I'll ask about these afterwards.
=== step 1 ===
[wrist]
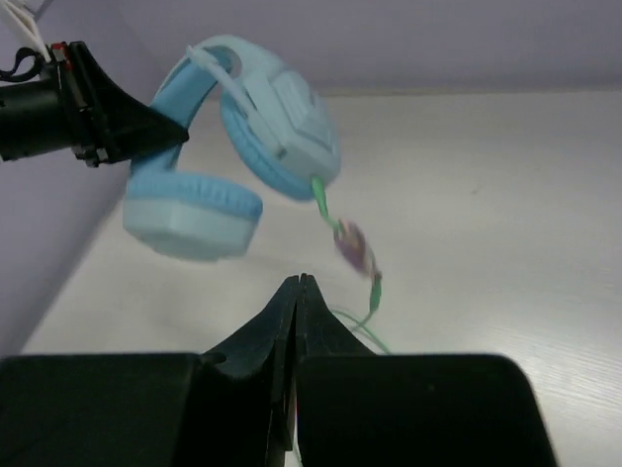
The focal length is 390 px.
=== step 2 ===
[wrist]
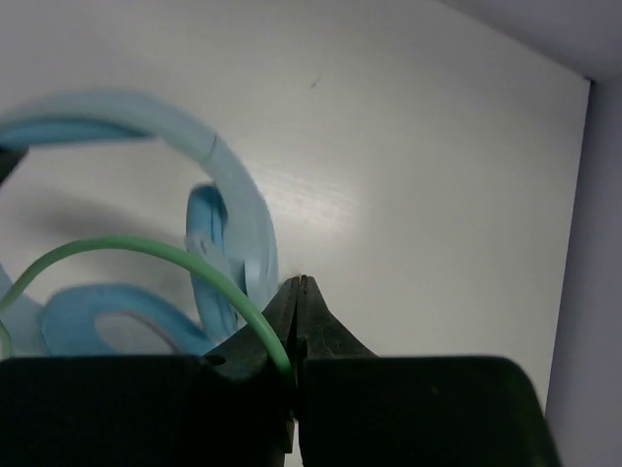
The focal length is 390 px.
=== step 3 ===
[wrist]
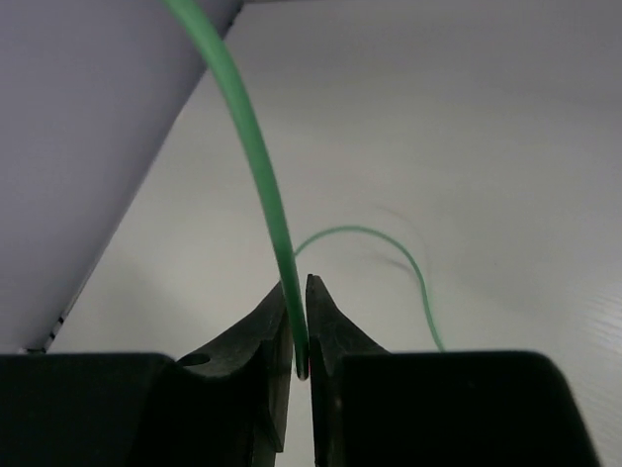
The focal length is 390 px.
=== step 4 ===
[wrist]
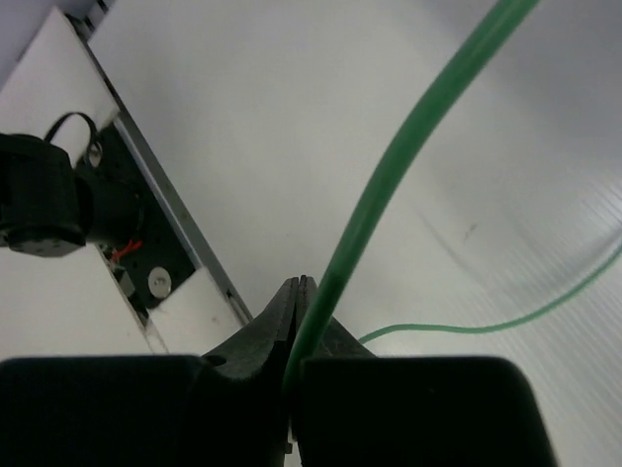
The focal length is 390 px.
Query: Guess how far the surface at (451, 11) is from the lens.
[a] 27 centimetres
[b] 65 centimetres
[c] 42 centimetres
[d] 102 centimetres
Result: a
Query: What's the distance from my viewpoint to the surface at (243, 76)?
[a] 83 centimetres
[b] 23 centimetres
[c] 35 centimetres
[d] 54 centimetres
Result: c
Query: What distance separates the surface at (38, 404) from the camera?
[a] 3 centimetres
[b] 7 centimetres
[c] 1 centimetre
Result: a
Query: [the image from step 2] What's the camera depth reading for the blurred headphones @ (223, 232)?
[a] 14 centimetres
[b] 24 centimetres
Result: b
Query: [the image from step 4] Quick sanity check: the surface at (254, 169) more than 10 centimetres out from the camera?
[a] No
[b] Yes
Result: b
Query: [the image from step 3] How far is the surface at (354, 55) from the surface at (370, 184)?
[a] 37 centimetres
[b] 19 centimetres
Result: b
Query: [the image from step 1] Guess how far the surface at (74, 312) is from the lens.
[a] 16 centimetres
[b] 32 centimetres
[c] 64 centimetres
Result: c
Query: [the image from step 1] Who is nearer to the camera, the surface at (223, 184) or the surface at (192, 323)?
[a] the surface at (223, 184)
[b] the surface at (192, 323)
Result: a
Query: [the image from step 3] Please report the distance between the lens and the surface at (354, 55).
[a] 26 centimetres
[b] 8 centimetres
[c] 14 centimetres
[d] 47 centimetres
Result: d
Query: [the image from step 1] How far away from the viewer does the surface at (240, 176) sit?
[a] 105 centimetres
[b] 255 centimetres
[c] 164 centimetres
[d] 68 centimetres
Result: d
